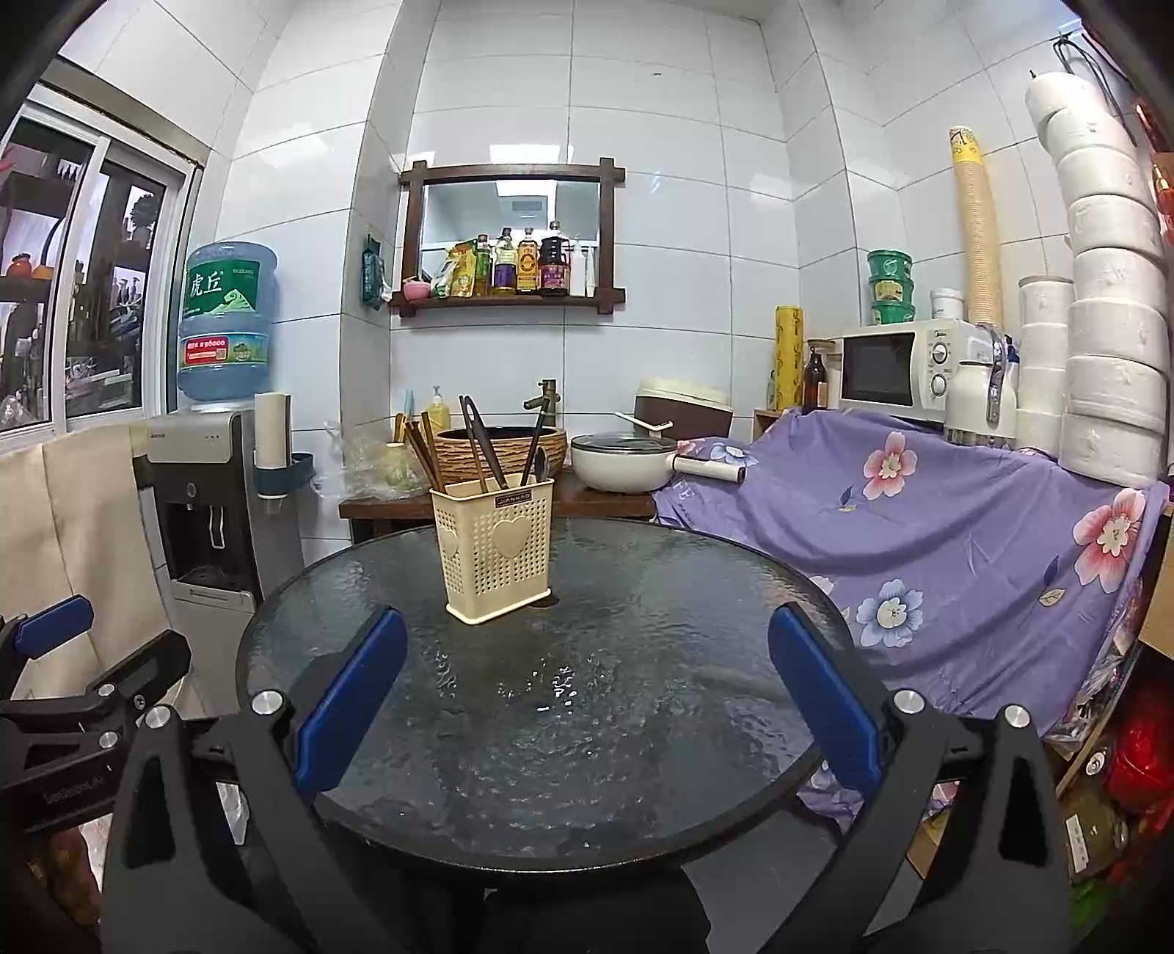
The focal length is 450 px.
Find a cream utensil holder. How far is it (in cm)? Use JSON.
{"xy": [495, 538], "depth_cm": 51.6}
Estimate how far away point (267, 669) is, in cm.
36.1
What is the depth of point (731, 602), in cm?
57.6
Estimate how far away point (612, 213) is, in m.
1.371
